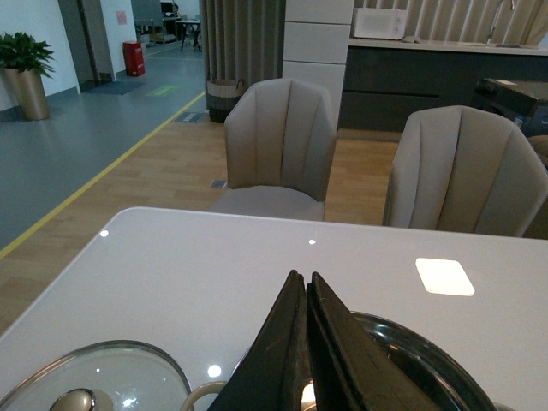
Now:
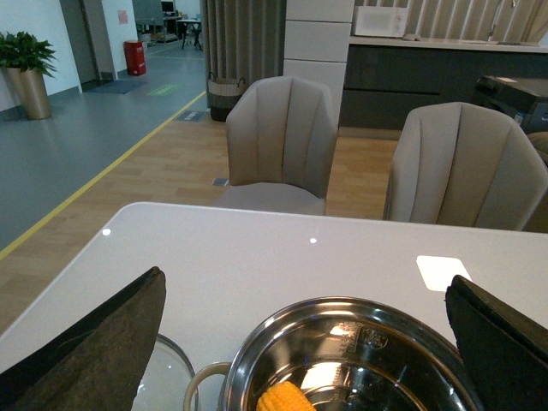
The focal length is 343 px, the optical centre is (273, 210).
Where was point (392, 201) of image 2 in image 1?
[392, 205]
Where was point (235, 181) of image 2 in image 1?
[234, 183]
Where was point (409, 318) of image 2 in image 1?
[411, 332]
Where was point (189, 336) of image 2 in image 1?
[184, 347]
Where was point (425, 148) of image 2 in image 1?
[426, 152]
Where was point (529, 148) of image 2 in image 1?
[530, 152]
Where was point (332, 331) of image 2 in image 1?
hidden
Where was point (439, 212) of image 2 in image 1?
[439, 217]
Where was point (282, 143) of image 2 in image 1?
[281, 146]
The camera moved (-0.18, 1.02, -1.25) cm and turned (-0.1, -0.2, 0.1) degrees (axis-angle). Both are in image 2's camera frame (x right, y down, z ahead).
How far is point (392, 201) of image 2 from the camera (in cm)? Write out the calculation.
Same point in image 1: (392, 205)
Lens distortion: small
Without the rotation = (392, 205) rotated by (0.1, 0.2, -0.1) degrees = (393, 204)
Disparity in y = 204 − 201 = 3 px, too small to triangulate
Depth by eye ≈ 111.5 cm
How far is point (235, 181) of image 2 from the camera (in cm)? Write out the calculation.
Same point in image 1: (234, 183)
Lens distortion: small
Without the rotation = (234, 183) rotated by (0.1, 0.2, -0.1) degrees = (235, 182)
Disparity in y = 182 − 181 = 1 px, too small to triangulate
Depth by eye ≈ 152.0 cm
